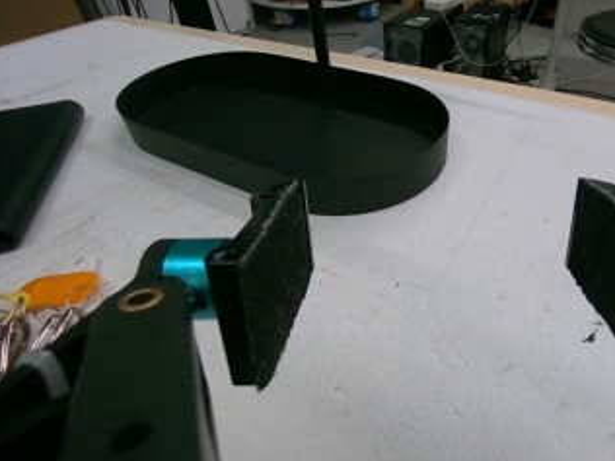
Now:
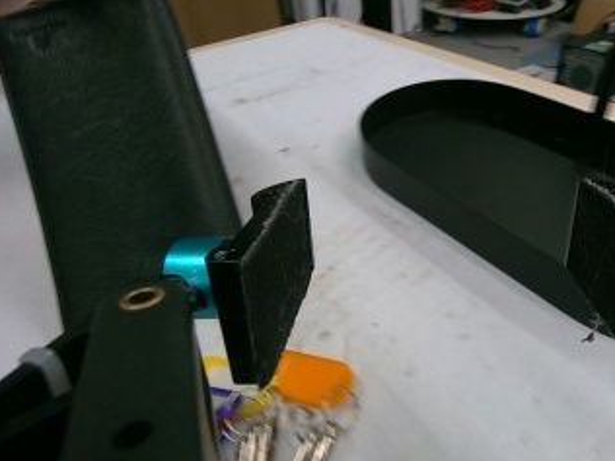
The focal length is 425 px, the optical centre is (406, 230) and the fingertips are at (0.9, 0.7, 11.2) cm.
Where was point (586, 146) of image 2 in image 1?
[325, 91]
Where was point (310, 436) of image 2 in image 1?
[52, 324]
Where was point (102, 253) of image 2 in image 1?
out of view
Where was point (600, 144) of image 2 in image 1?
[333, 88]
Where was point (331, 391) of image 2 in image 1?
[73, 290]
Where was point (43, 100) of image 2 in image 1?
out of view
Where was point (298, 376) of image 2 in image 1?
[47, 289]
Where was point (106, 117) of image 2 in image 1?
out of view
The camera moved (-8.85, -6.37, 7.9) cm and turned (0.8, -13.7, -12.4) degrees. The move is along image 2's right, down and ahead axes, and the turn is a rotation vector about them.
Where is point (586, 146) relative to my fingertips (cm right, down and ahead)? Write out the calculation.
In image 1: (325, 91)
Lens distortion: small
Corrected for the turn = (325, 91) rotated by (-0.8, 13.7, 12.4) degrees = (458, 96)
Disparity in x = 458 - 586 = -128 px
Pixels from centre = 458 - 406 = 52 px
Depth = (focal length * move right - pixels from centre * move ahead) / disparity = (425 * (-8.85) - 52 * 7.9) / (-128) = (-3761.25 - 410.8) / (-128) = -4172.05 / (-128) = 32.6 cm
Right of the camera = (x - centre x) * depth / focal length = (586 - 406) * 32.6 / 425 = 13.8 cm
Down from the camera = (y - centre y) * depth / focal length = (146 - 230) * 32.6 / 425 = -6.4 cm
From the fingertips = (right, down, depth) - fingertips = (13.8, -6.4, 32.6) - (0.9, 0.7, 11.2) = (12.9, -7.1, 21.4) cm
Would closing now pinch that exact spot? no
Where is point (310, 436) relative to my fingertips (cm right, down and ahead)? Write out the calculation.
In image 1: (52, 324)
Lens distortion: small
Corrected for the turn = (52, 324) rotated by (-0.8, 13.7, 12.4) degrees = (187, 259)
Disparity in y = 259 - 436 = -177 px
Pixels from centre = 259 - 230 = 29 px
Depth = (focal length * move down - pixels from centre * move ahead) / disparity = (425 * (-6.37) - 29 * 7.9) / (-177) = (-2707.25 - 229.1) / (-177) = -2936.35 / (-177) = 16.6 cm
Right of the camera = (x - centre x) * depth / focal length = (310 - 406) * 16.6 / 425 = -3.7 cm
Down from the camera = (y - centre y) * depth / focal length = (436 - 230) * 16.6 / 425 = 8.0 cm
From the fingertips = (right, down, depth) - fingertips = (-3.7, 8.0, 16.6) - (0.9, 0.7, 11.2) = (-4.6, 7.3, 5.4) cm
Would closing now pinch that exact spot? no
